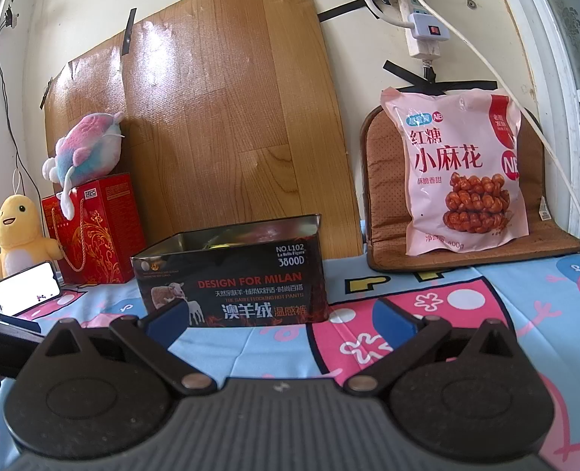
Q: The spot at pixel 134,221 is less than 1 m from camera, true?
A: yes
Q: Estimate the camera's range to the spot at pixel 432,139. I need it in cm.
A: It's roughly 31.1 cm from the lens.
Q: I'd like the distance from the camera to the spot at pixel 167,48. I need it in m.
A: Around 0.406 m.
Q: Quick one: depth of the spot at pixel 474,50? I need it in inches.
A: Roughly 8.6 in.
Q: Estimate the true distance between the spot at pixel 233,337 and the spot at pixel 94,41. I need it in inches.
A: It's about 27.9 in.
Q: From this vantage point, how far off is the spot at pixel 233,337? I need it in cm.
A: That's 24.6 cm.
